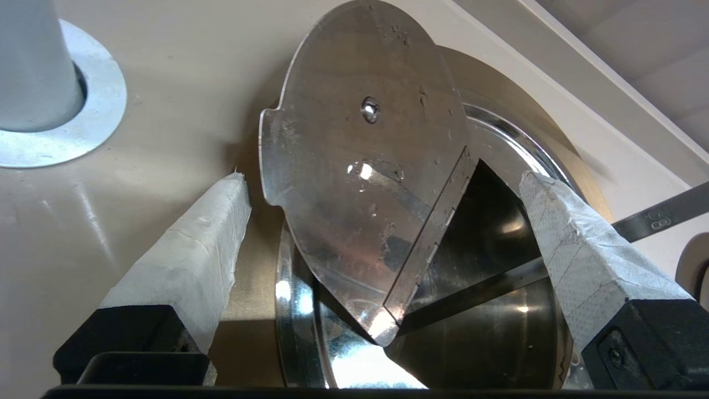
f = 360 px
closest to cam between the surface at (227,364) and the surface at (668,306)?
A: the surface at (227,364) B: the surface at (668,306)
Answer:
B: the surface at (668,306)
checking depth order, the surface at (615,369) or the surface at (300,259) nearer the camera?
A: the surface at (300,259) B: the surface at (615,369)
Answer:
B: the surface at (615,369)
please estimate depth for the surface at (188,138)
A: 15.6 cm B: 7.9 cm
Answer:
A: 15.6 cm
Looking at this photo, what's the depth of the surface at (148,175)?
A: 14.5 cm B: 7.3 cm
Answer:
A: 14.5 cm
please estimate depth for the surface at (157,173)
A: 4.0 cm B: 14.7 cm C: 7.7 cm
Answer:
B: 14.7 cm
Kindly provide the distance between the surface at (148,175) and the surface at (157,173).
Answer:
0.3 cm
